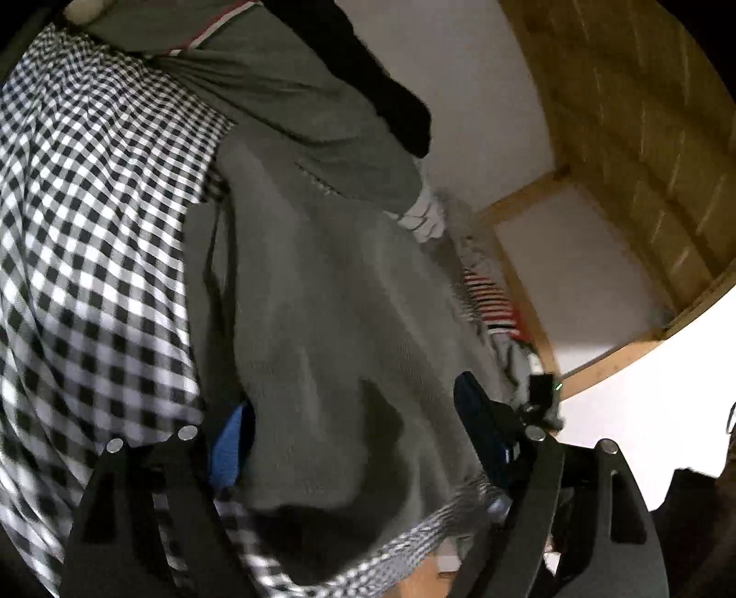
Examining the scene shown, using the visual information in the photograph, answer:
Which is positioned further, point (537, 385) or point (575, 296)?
point (575, 296)

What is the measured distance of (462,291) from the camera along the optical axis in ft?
3.555

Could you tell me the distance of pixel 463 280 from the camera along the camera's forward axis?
1199mm

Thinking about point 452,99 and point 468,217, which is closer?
point 452,99

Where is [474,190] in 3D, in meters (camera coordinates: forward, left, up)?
(1.524, -0.669, 0.704)

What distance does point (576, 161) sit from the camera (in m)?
1.081

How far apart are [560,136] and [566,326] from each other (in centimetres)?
103.9

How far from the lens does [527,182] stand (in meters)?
1.474

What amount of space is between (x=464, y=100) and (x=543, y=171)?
77.2cm

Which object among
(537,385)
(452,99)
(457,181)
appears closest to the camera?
(537,385)

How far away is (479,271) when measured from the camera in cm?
126.5

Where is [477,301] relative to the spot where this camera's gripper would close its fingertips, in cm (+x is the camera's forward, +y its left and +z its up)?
(104.8, -50.0, 5.7)

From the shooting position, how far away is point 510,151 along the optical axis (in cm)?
125.3

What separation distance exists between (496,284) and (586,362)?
2.139ft

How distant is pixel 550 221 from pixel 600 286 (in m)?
0.510

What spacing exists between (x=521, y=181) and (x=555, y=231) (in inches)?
15.25

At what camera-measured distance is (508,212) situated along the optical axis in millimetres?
1593

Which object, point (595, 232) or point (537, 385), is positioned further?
point (595, 232)

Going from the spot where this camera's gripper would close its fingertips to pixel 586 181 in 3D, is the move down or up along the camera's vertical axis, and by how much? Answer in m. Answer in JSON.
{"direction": "up", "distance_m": 0.754}

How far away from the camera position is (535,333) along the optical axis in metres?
1.309

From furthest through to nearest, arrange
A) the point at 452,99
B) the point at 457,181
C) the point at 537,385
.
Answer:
the point at 457,181 → the point at 452,99 → the point at 537,385

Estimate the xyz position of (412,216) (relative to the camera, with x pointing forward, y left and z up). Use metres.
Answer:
(0.612, -0.111, 0.203)

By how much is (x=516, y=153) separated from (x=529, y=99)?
1.208 ft

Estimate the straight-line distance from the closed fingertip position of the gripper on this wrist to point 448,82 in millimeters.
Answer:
1335

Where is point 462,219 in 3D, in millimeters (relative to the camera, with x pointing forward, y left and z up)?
(1412, -535, 467)

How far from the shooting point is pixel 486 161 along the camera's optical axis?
1.330 metres
